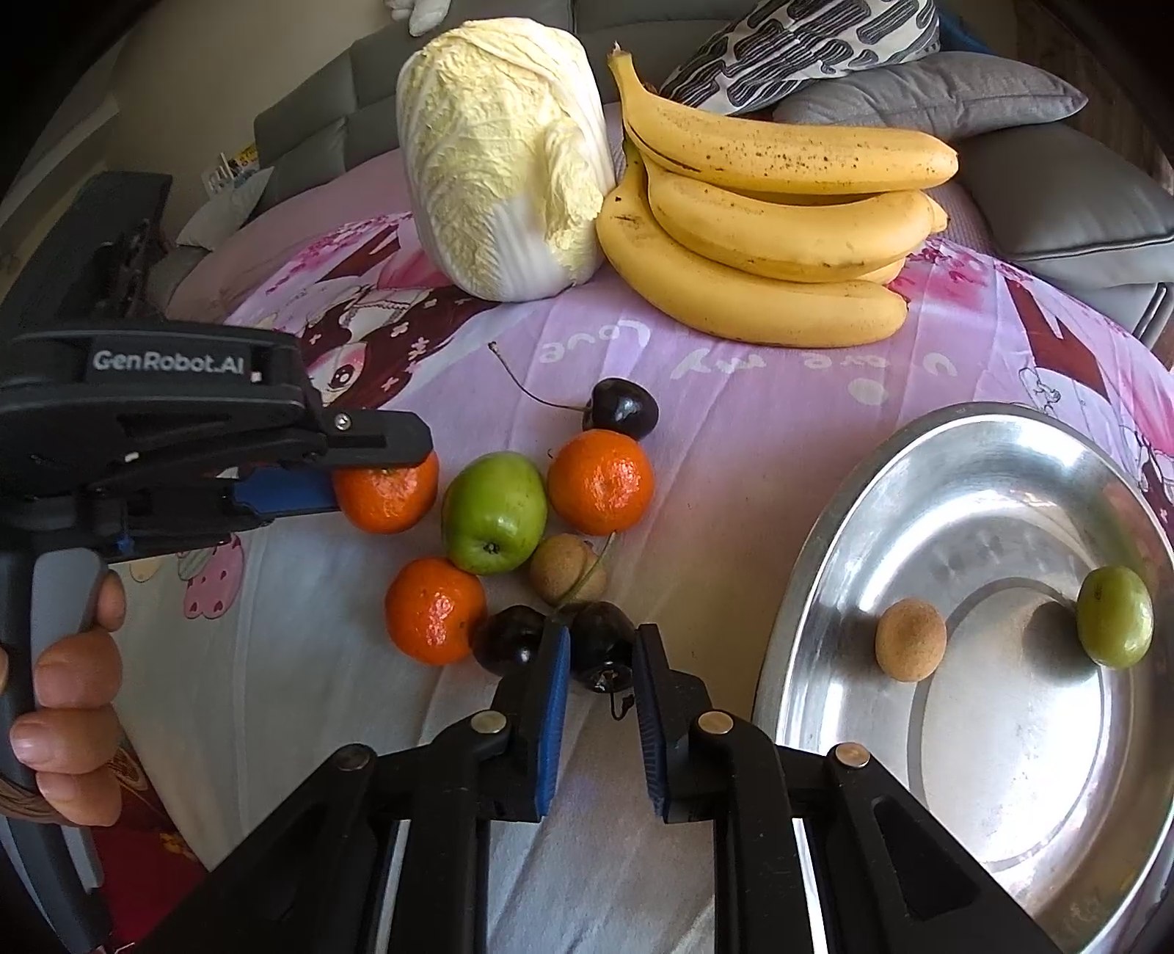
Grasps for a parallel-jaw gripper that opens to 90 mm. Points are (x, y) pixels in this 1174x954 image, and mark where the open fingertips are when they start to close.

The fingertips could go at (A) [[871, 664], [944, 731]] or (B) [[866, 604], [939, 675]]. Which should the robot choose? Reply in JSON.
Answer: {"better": "B", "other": "finger_hits_object"}

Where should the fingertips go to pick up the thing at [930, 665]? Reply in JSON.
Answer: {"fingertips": [[872, 582], [923, 711]]}

